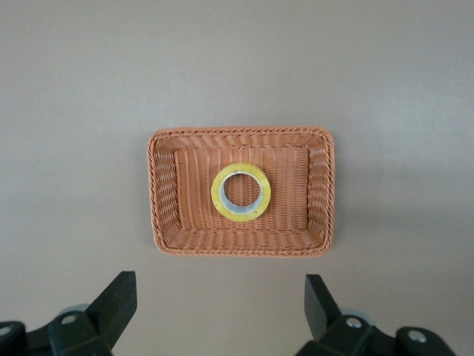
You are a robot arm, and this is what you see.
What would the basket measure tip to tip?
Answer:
Approximately 0.346 meters.
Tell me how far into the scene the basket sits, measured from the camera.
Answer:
0.530 meters.
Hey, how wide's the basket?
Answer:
Best guess: 0.244 meters.
